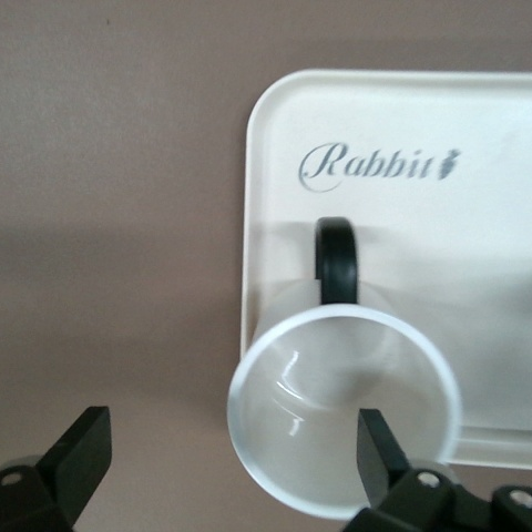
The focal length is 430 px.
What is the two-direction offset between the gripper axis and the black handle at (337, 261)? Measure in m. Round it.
right: 0.04m and up: 0.06m
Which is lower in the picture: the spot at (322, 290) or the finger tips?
the finger tips
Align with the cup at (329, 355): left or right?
right
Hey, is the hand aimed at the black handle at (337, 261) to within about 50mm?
no
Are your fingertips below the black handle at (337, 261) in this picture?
yes
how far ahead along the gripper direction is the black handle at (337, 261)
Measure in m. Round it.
0.02m
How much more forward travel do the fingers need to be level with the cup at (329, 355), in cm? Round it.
10cm
